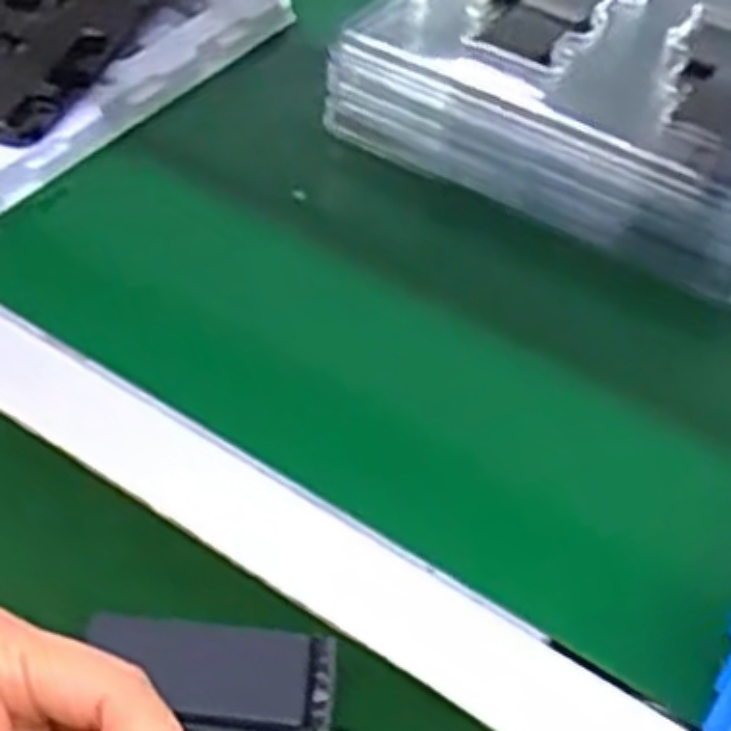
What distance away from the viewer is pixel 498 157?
2.002 feet

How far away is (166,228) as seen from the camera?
628mm

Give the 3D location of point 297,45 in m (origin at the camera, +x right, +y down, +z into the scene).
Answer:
(-0.039, -0.170, 0.684)

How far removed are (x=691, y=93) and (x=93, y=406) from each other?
1.072 feet

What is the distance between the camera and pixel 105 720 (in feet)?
0.89

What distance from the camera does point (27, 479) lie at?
1.432 feet

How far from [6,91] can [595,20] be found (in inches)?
11.59

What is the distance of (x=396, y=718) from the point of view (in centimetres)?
37.2

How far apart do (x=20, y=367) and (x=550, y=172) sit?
27.4 cm

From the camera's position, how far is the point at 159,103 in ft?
2.09

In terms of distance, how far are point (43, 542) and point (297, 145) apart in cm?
29.5

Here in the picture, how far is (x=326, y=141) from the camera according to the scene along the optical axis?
636 millimetres

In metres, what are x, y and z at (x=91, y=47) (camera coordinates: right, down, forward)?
(-0.137, -0.155, 0.617)

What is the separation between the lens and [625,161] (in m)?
0.58

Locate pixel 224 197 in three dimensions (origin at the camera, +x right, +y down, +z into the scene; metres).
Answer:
(-0.072, -0.082, 0.617)

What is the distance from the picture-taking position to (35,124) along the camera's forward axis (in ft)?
1.90

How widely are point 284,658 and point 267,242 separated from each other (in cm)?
29.9
